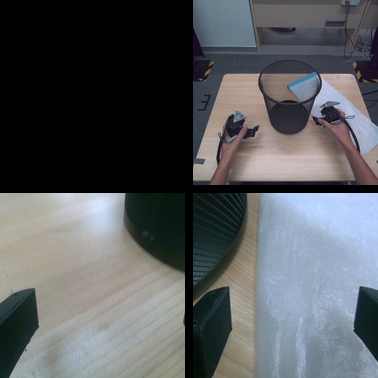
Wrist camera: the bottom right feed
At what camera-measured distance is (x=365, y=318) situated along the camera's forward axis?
0.337 feet

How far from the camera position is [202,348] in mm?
73

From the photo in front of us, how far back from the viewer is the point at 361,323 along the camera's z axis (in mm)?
110

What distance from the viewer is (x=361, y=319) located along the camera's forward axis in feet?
0.355

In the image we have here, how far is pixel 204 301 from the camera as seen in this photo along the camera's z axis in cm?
9.0

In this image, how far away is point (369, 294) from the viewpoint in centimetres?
9.8
